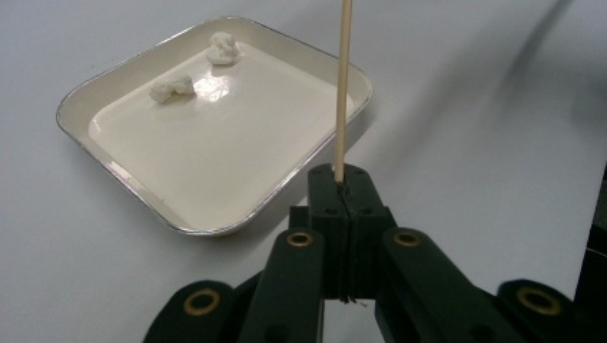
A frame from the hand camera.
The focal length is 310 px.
[request] which one closer to camera, point <335, 219> or point <75, 315>?
[reply] point <335, 219>
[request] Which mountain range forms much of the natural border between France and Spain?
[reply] The Pyrenees
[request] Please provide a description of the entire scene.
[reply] A shallow, cream-white tray with a shiny metallic rim rests on a pale surface, and two small, crumpled white lumps lie inside it. In the foreground, a black gripper holds a thin wooden stick upright. Soft shadows fall across the surface to the right.
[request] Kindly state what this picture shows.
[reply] The picture shows a black gripper holding a thin wooden stick beside a white tray that contains two small white lumps.
[request] does point <46, 22> sit closer to the lens than point <172, 160> does
[reply] No.
[request] what is distance of the white tray near <108, 167> to the camera
Report lengths in centimeters. Digits only.
[reply] 15.6
